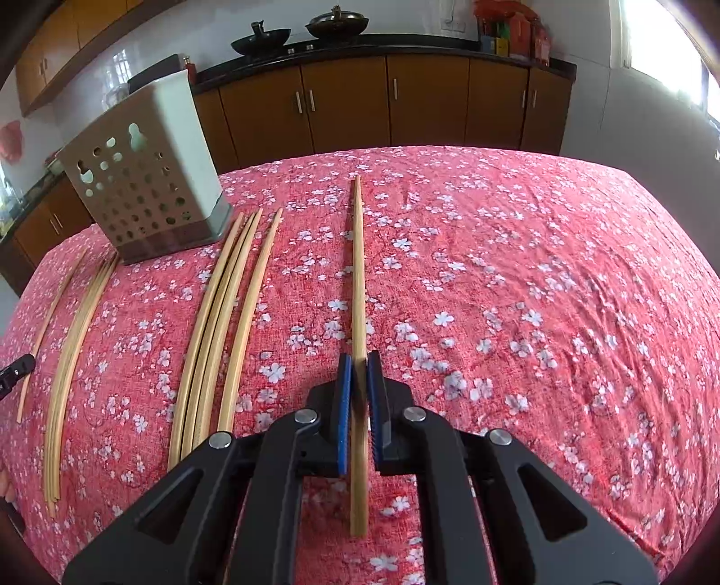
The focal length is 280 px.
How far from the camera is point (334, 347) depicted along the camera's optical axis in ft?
0.456

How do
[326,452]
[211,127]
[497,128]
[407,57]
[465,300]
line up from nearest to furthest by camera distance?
[326,452] → [465,300] → [407,57] → [211,127] → [497,128]

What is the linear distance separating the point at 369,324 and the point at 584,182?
1.170ft

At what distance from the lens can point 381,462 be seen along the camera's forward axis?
0.066 metres

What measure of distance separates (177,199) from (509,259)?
0.816ft

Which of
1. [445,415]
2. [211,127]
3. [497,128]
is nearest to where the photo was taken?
[445,415]

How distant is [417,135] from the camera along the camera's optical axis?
1.216 metres

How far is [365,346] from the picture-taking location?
13.5 centimetres

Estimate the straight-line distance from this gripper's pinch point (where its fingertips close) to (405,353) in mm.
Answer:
23

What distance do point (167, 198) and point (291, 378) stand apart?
0.169 meters

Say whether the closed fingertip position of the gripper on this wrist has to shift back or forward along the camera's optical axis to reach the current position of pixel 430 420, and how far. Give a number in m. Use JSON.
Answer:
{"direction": "back", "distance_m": 0.055}

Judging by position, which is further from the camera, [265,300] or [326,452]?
[265,300]

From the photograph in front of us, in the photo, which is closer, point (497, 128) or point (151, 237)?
point (151, 237)

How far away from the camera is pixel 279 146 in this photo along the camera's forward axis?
116.2cm

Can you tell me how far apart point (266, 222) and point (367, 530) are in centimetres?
22.2

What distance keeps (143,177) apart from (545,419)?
296 millimetres

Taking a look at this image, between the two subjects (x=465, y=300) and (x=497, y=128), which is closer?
(x=465, y=300)

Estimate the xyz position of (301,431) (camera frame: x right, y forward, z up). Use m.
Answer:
(-0.017, 0.072, -0.040)

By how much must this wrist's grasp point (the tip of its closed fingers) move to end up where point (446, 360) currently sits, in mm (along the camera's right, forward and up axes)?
(41, -1, 3)

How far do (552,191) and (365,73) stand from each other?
44.50 inches

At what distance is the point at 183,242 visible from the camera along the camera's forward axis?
8.02 inches

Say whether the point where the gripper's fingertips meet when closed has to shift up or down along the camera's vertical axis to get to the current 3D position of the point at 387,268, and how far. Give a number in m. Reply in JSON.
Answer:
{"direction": "up", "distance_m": 0.052}

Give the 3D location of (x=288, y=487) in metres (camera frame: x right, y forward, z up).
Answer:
(-0.016, 0.051, -0.045)

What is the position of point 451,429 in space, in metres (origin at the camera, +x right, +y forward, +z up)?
(0.026, 0.070, -0.039)

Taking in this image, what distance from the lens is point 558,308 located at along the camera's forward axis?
0.459ft

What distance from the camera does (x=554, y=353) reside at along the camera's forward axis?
0.122 meters

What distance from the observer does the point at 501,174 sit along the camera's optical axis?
256mm
